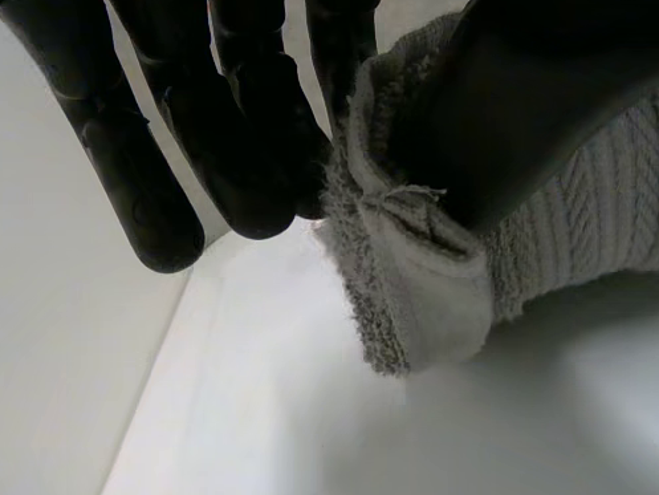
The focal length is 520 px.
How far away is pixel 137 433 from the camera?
338 mm

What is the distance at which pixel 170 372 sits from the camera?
0.39m

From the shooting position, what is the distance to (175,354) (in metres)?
0.42

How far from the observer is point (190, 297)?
53.5 cm

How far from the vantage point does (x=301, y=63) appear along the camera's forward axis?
0.65 meters

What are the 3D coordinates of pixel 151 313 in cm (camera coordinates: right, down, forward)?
(-16.9, 6.3, 49.1)

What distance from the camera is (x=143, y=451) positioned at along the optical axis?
308 mm

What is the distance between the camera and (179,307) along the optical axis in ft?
1.74

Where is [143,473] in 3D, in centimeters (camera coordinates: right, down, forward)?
(-10.4, 12.7, 28.6)

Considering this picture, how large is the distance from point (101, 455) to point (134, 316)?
0.16 m

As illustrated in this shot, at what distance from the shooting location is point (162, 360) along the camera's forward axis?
1.398 feet

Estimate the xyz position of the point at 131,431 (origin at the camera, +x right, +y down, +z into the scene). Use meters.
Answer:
(-0.133, 0.125, 0.345)

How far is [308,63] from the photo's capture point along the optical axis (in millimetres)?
653
